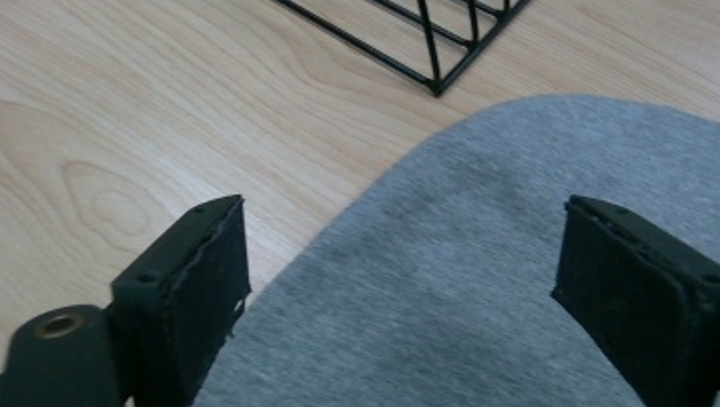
Depth to the spot at column 287, row 279, please. Report lengths in cm. Answer: roughly 13.7 centimeters
What's the distance from my viewpoint to the spot at column 191, row 5? Report lengths in cm. Answer: roughly 21.4 centimeters
distance from camera to the spot at column 279, row 221? Report lengths in cm. Answer: roughly 15.8 centimeters
camera to the spot at column 442, row 251 distance pls
Report lengths in cm. Answer: roughly 15.1 centimeters
So how far away from us is the spot at column 586, row 139 in this picture? Report lengths in cm. Answer: roughly 17.4 centimeters
